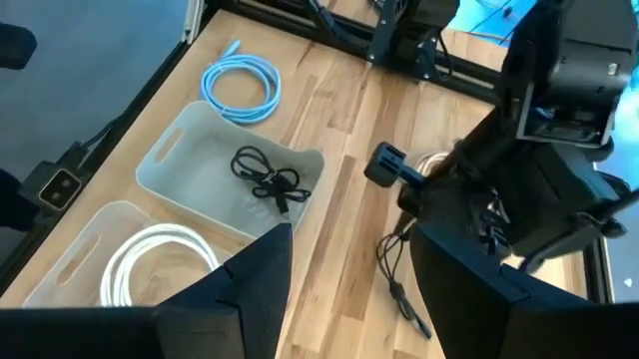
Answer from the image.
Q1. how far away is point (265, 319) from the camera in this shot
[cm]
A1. That's 7.3 centimeters.

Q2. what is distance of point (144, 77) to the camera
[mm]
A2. 1566 millimeters, roughly.

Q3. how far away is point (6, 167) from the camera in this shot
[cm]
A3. Around 126.8 centimeters.

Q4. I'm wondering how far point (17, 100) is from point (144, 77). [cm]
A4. That's roughly 51.5 centimeters.

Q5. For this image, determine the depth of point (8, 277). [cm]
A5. I'd say 36.9 centimeters.

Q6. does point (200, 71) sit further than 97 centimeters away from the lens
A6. No

